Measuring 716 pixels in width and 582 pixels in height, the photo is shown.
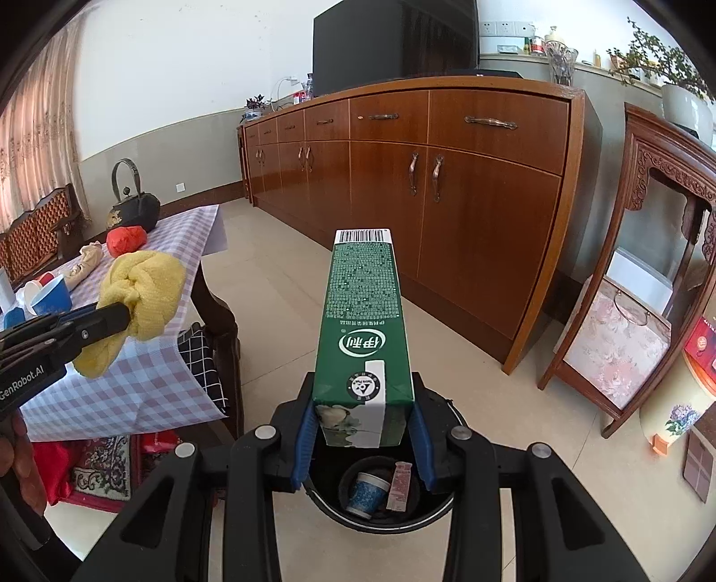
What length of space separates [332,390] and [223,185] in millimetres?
2931

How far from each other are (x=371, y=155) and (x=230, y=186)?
219.1 cm

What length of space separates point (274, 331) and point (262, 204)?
1531 mm

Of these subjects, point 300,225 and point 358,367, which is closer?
point 358,367

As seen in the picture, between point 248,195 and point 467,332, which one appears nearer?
point 467,332

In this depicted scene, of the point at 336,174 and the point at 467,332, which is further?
the point at 336,174

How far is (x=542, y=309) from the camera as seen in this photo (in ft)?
1.95

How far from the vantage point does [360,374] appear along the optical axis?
9.9cm

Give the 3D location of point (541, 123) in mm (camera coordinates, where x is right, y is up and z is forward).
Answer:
(372, 382, 379)

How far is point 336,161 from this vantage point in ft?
3.29

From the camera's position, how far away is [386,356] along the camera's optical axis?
10.5 cm

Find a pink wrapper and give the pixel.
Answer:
(400, 485)

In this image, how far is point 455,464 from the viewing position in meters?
0.06

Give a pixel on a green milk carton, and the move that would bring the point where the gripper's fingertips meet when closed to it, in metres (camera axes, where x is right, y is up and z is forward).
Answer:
[364, 323], offset (0.000, 0.030, -0.012)

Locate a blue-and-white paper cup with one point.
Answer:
(367, 490)

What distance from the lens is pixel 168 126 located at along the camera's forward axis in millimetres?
1650

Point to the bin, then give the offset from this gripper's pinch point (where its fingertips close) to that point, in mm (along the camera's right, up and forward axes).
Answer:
(441,506), offset (94, -199, 127)

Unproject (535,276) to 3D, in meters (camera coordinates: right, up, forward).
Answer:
(0.410, 0.077, 0.551)

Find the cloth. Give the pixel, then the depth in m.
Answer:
(143,291), 0.133 m

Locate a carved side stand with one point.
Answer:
(645, 268)

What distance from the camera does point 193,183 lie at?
6.991 ft

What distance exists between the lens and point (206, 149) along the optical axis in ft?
6.61

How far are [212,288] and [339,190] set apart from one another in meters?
0.71
